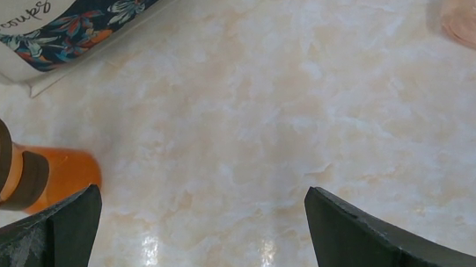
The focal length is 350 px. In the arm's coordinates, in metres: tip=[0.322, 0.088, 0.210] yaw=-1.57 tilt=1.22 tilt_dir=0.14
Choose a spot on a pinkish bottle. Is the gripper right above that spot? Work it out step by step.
Pinkish bottle: pixel (472, 13)
Going straight down, the gripper lands at: (281, 231)
Offset right in the image ≈ 0.172 m
Offset up in the image ≈ 0.163 m
Image right, in the arm's axes = (cos(yaw), sin(yaw)) = (cos(-1.57), sin(-1.57)) = (0.001, -1.000)
Image up, in the arm's axes = (-sin(yaw), cos(yaw)) = (1.000, 0.001)
Move = offset right · image right + offset up · image up = 0.172 · (0.001, -1.000) + 0.163 · (1.000, 0.001) = (0.163, -0.172) m
Target = tip + move = (0.322, 0.088) + (0.163, -0.172) = (0.485, -0.084) m
Length of the move = √(0.163² + (-0.172)²) = 0.237 m
Lined up (within 0.02 m)? 0.237 ≥ 0.02, so no
